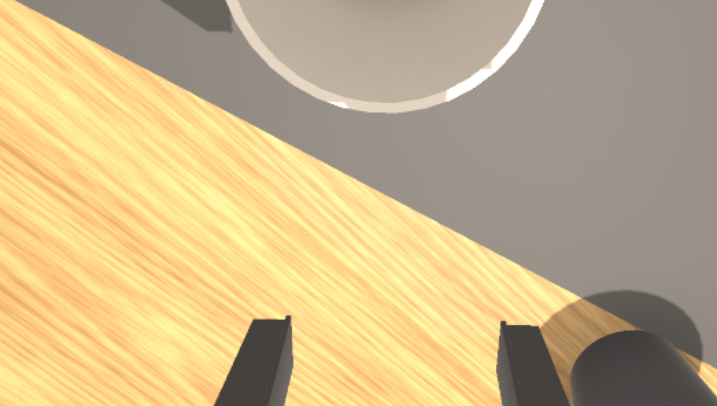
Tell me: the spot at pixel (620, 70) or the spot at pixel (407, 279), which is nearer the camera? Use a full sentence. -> Between the spot at pixel (620, 70) and the spot at pixel (407, 279), the one that comes first in depth is the spot at pixel (620, 70).
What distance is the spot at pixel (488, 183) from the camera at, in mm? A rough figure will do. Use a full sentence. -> The camera sees the spot at pixel (488, 183) at a depth of 311 millimeters.
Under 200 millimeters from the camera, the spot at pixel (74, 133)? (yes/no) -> No.
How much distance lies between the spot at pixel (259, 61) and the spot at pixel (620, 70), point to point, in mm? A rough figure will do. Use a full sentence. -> The spot at pixel (620, 70) lies at a distance from the spot at pixel (259, 61) of about 150 millimeters.
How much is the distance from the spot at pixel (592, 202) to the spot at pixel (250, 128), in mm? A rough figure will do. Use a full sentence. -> From the spot at pixel (592, 202) to the spot at pixel (250, 128) it is 156 millimeters.
